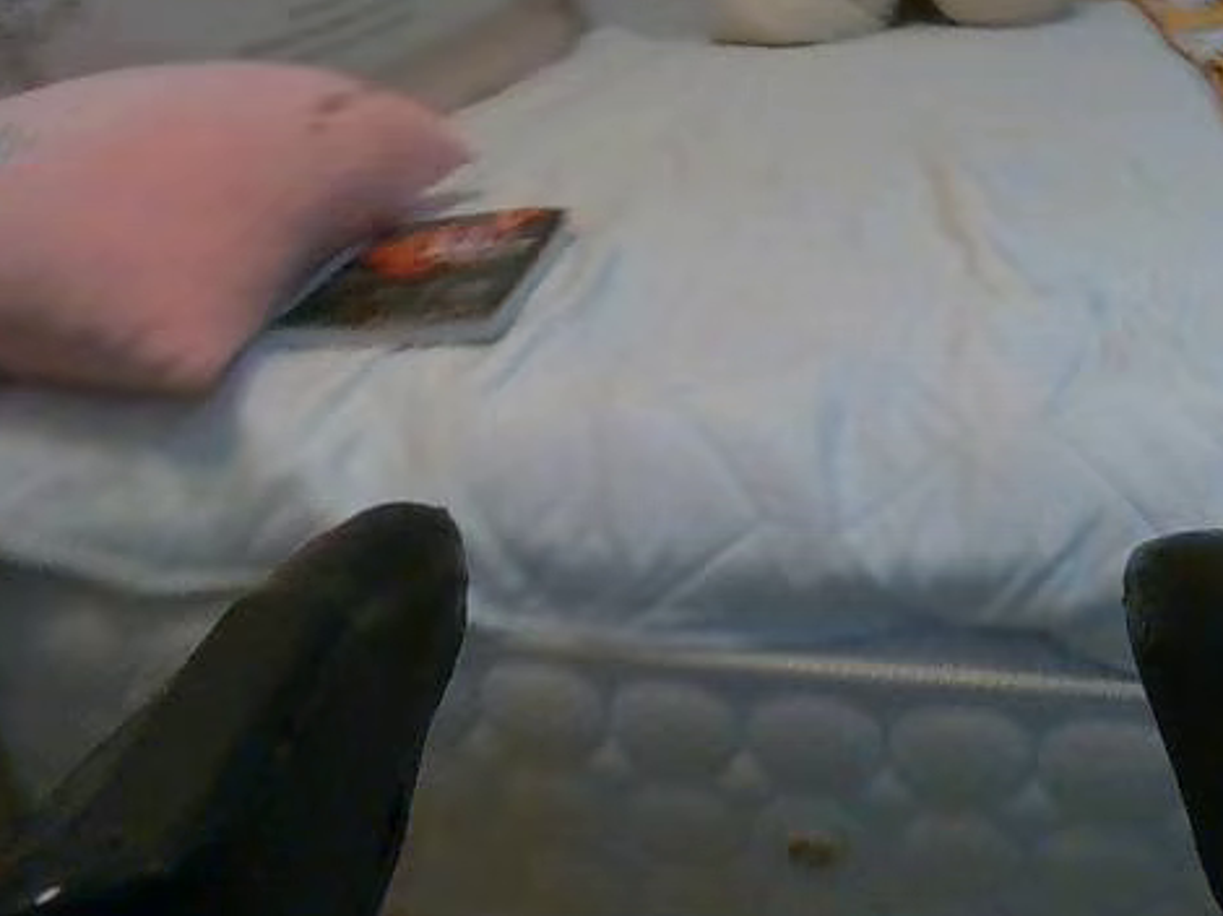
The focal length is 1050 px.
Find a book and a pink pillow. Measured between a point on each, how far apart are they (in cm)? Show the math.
Book: at (441, 279), depth ≈ 65.2 cm
Pink pillow: at (107, 227), depth ≈ 53.8 cm
Difference in the image plane ≈ 14.4 cm
Depth difference = 65.2 − 53.8 = 11.4 cm
Straight-line distance = √(difference in the image plane² + depth difference²) = √(14.4² + 11.4²) = 18.4 cm
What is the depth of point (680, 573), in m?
0.480
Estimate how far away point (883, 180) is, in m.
0.798
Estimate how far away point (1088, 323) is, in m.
0.557
